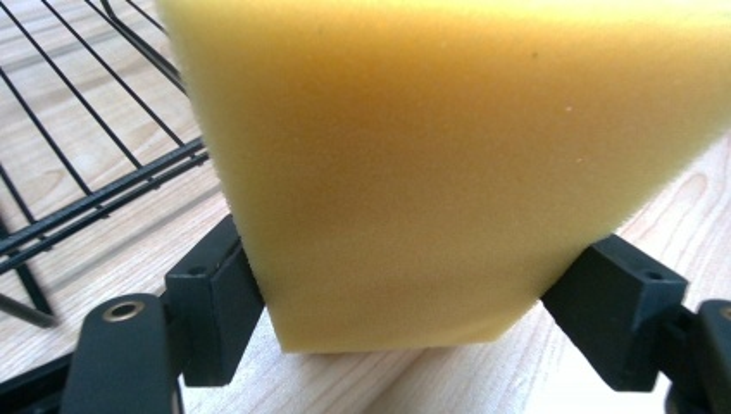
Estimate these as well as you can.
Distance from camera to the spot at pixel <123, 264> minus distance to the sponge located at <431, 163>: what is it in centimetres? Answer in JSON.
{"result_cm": 10.5}
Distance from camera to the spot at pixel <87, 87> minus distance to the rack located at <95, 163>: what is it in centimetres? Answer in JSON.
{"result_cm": 3.2}
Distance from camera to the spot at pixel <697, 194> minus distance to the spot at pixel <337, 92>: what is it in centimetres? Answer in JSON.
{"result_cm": 15.5}
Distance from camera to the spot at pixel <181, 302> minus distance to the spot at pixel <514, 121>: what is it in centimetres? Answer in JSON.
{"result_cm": 2.4}
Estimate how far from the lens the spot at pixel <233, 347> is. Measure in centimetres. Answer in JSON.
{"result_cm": 7.2}
